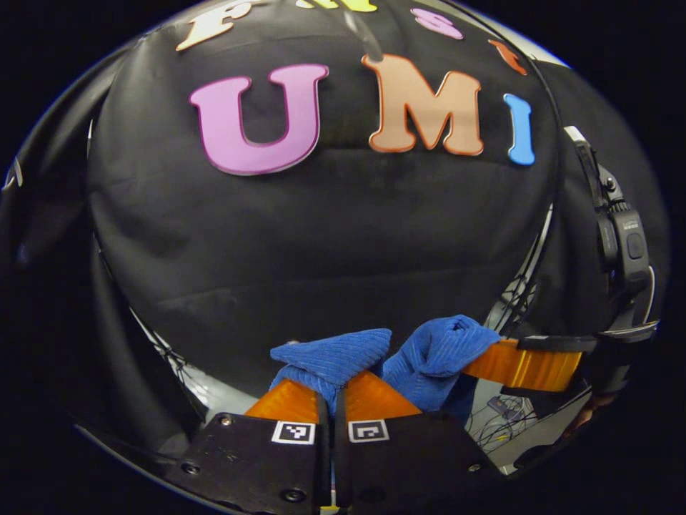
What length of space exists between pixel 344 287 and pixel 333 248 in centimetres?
11.0

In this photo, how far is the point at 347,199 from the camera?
0.409 meters

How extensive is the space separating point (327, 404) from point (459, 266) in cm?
54.2

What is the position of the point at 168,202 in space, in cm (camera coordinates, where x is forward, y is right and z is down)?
(33.0, -32.9, -12.3)

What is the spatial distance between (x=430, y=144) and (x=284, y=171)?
28.8 centimetres

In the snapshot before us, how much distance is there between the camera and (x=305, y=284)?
1.583ft

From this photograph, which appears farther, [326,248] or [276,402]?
[326,248]

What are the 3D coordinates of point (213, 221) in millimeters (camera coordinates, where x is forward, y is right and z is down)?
(374, -241, -79)

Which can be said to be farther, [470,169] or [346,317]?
[346,317]

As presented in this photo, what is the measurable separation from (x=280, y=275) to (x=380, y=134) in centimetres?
37.2

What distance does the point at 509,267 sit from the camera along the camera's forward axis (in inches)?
20.48

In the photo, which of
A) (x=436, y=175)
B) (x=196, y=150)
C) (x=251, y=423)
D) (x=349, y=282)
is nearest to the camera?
(x=251, y=423)

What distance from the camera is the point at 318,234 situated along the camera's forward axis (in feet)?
1.421

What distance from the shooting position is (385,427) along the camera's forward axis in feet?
0.204

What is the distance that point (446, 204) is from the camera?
437 millimetres

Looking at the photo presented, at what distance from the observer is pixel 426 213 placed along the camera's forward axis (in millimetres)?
442

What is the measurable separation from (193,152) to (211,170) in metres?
0.059

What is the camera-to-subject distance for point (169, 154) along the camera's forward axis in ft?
0.940

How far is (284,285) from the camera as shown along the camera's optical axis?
1.563 feet

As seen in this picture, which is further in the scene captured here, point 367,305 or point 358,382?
point 367,305

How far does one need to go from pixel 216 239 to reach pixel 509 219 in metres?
0.688

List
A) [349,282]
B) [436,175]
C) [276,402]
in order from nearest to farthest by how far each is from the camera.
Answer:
[276,402] < [436,175] < [349,282]

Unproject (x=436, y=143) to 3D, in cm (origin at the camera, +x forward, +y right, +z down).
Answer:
(37.5, 19.0, -25.7)
